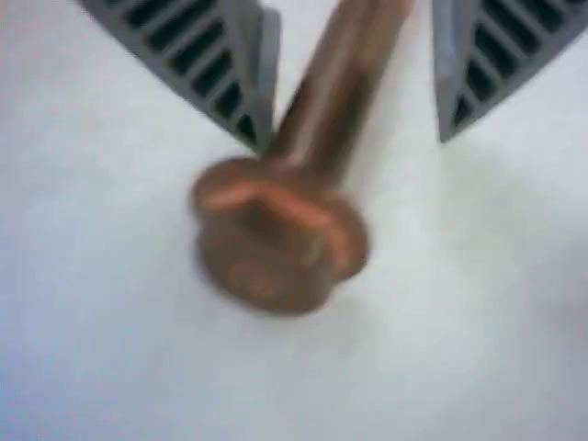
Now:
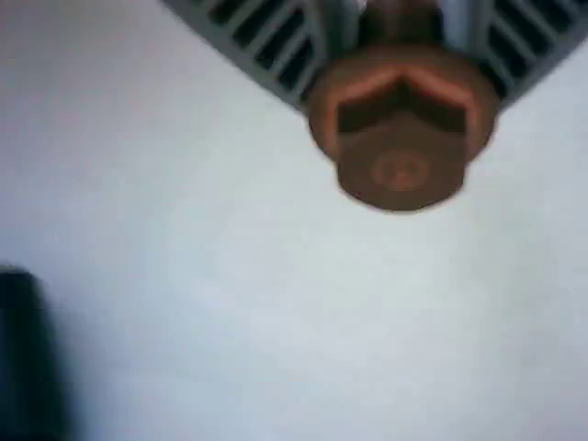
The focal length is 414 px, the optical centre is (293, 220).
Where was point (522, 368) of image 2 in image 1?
out of view
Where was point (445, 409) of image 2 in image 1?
out of view
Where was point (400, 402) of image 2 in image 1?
out of view
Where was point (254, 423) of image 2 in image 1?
out of view
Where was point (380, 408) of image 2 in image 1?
out of view
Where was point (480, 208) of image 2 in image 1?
out of view
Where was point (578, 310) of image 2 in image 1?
out of view
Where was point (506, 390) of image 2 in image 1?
out of view
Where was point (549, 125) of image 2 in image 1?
out of view
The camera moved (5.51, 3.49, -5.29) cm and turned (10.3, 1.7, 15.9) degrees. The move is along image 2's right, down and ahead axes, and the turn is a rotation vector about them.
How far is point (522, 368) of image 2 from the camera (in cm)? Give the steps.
Same point in image 1: out of view, so can't triangulate
Depth by eye: about 24.1 cm
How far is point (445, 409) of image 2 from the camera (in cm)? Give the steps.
Same point in image 1: out of view, so can't triangulate
Depth by eye: about 24.5 cm
